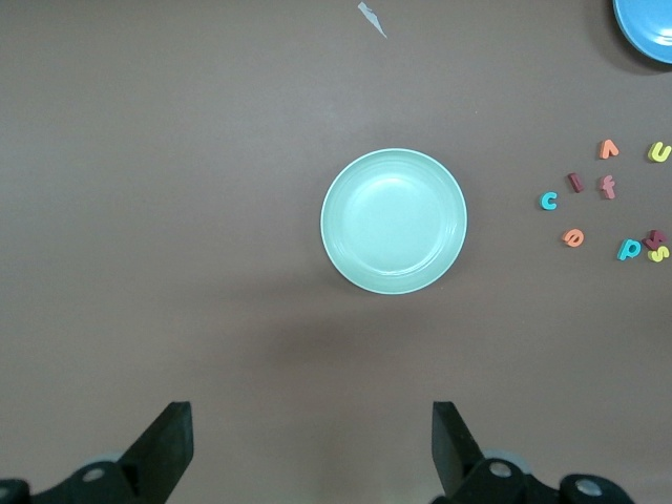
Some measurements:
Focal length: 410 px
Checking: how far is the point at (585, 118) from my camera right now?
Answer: From where the picture was taken, the point at (585, 118) is about 552 millimetres away.
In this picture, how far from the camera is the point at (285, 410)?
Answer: The point at (285, 410) has a depth from the camera of 618 millimetres.
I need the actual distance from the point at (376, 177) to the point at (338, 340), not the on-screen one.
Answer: The point at (376, 177) and the point at (338, 340) are 241 millimetres apart.
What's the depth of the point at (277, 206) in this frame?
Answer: By my estimate, the point at (277, 206) is 566 millimetres from the camera.
